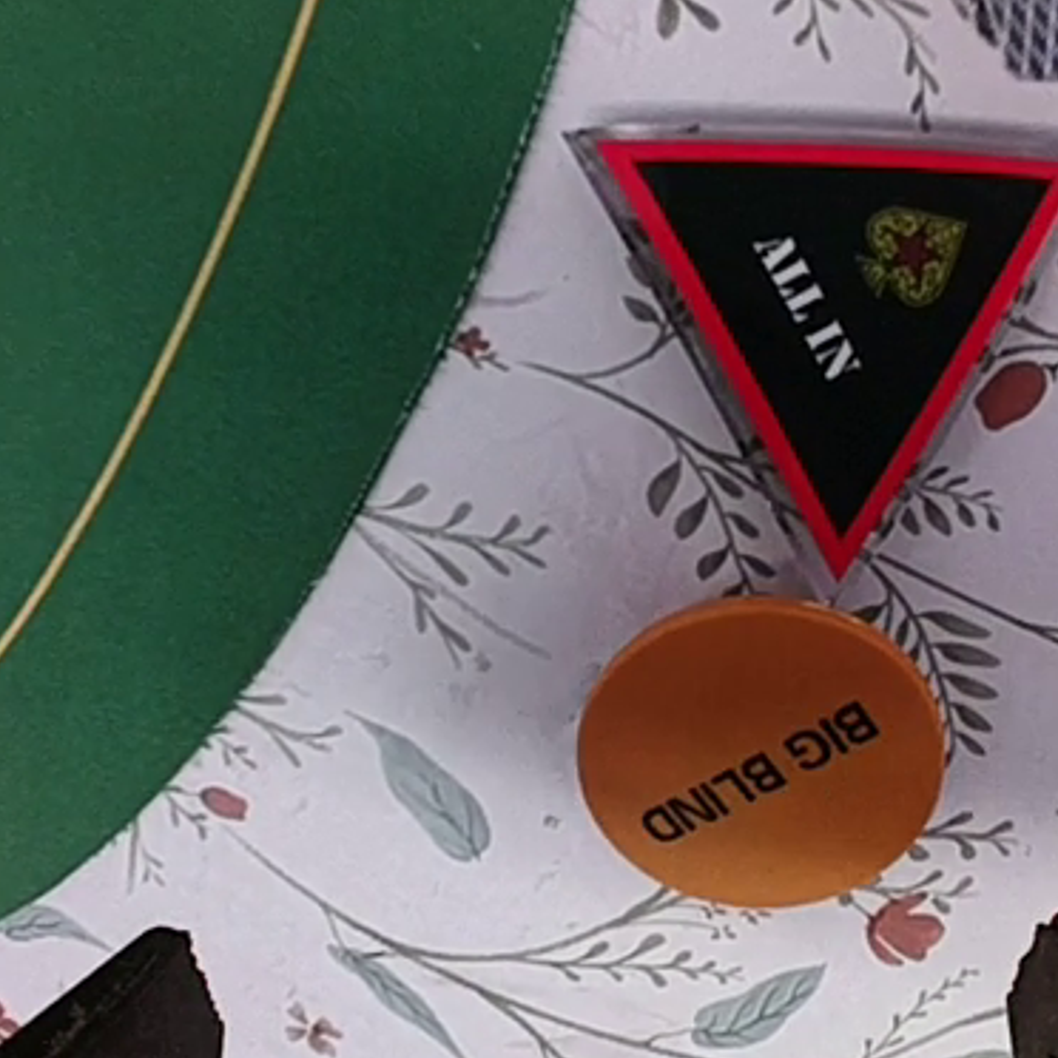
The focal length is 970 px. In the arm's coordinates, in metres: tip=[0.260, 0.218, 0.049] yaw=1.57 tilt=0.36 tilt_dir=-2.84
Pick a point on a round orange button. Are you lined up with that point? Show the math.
Round orange button: at (763, 738)
Going straight down, the gripper lands at: (639, 849)
Error right in the image ≈ 0.016 m
Error up in the image ≈ 0.019 m
Image right, in the arm's axes = (cos(yaw), sin(yaw)) = (cos(1.57), sin(1.57)) = (0.001, 1.000)
Image up, in the arm's axes = (-sin(yaw), cos(yaw)) = (-1.000, 0.001)
Move = error right × image right + error up × image up = 0.016 × (0.001, 1.000) + 0.019 × (-1.000, 0.001) = (-0.019, 0.016) m
New position = tip + move = (0.260, 0.218) + (-0.019, 0.016) = (0.241, 0.234) m
Distance to move = √((-0.019)² + 0.016²) = 0.025 m
Lined up (within 0.02 m)? 0.025 ≥ 0.02, so no
